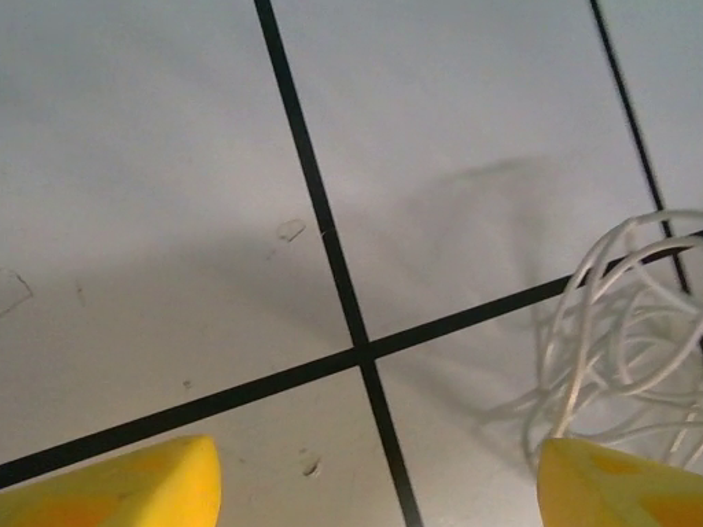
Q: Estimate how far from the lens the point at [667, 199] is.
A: 16 cm
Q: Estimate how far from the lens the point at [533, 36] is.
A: 15 cm
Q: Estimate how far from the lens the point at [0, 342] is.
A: 10 cm
